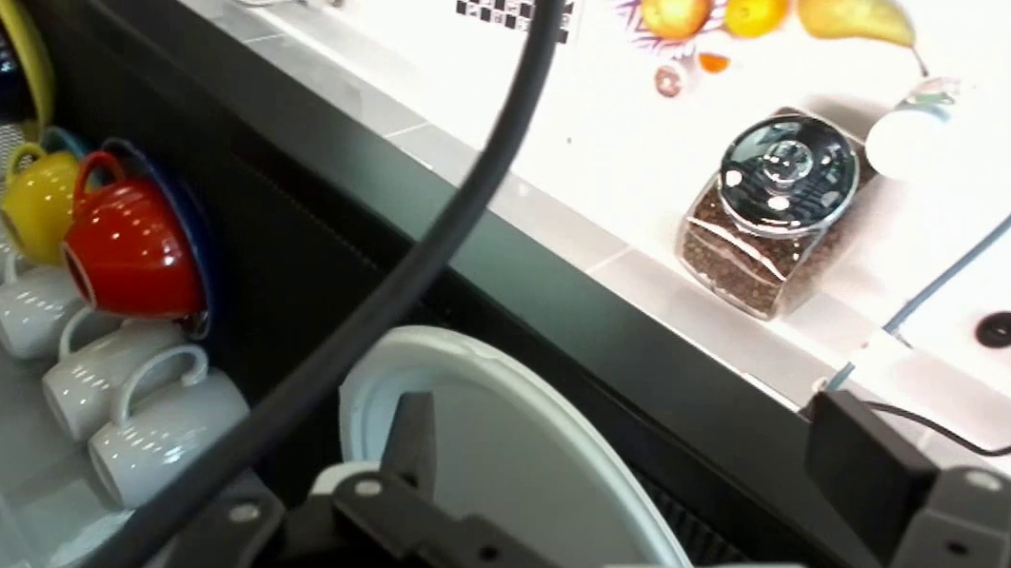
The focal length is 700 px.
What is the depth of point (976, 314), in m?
0.770
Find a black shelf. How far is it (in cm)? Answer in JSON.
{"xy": [270, 242], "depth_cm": 38.5}
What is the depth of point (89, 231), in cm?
41.8
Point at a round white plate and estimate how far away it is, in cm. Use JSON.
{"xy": [538, 460], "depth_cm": 25.8}
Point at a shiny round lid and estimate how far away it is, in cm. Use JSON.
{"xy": [789, 180], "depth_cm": 68.1}
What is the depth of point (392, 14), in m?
1.202
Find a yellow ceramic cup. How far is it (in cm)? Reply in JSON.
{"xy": [42, 208], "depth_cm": 51.0}
